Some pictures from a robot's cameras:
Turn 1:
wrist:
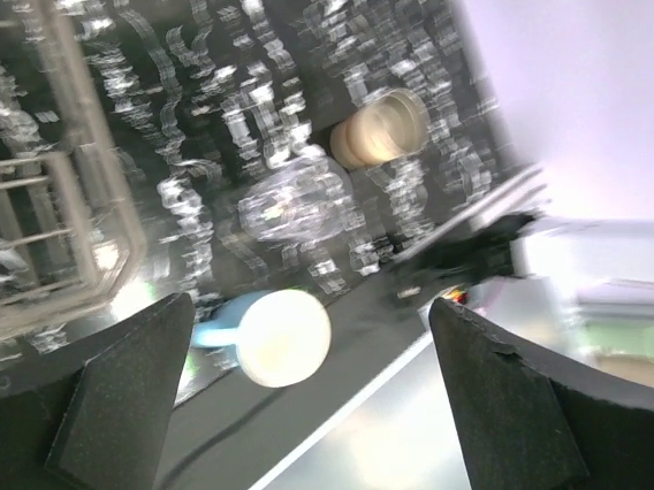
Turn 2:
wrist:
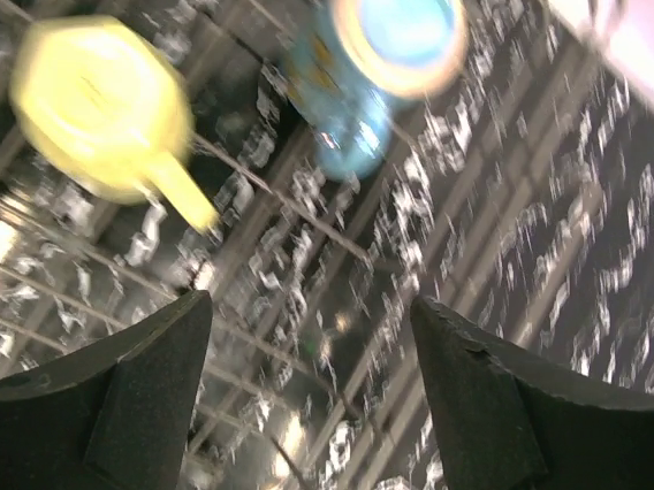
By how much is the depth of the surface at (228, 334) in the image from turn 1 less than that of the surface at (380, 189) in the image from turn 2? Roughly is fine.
6 centimeters

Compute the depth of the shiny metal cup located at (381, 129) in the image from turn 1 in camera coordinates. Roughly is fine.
52 centimeters

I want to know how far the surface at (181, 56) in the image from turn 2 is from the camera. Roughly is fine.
35 centimeters

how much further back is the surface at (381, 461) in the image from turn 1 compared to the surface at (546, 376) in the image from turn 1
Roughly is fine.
49 centimeters

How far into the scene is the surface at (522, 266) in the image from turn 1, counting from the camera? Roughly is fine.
53 centimeters

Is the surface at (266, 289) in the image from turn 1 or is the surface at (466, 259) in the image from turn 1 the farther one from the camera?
The surface at (466, 259) in the image from turn 1

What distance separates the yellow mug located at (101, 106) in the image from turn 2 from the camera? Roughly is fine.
20 centimeters

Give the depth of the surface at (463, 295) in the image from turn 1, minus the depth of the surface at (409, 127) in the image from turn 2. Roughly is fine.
25 centimeters

